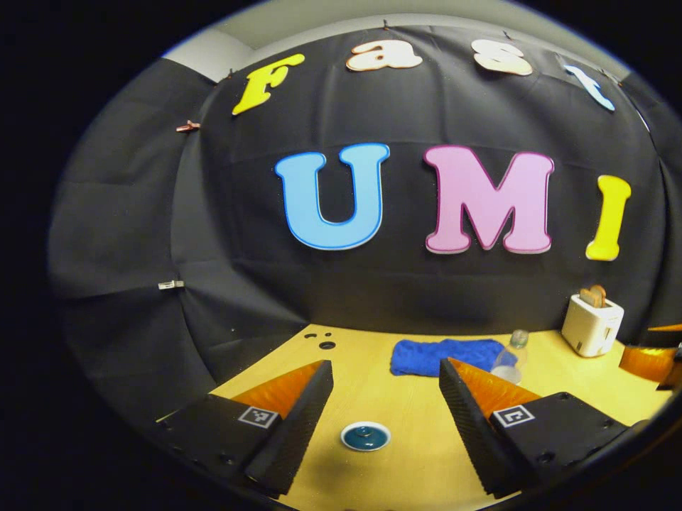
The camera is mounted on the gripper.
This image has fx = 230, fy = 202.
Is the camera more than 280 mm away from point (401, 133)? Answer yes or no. Yes
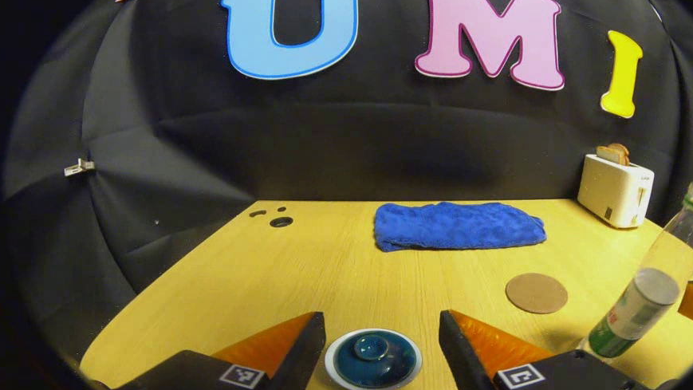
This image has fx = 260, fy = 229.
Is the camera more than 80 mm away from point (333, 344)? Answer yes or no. Yes
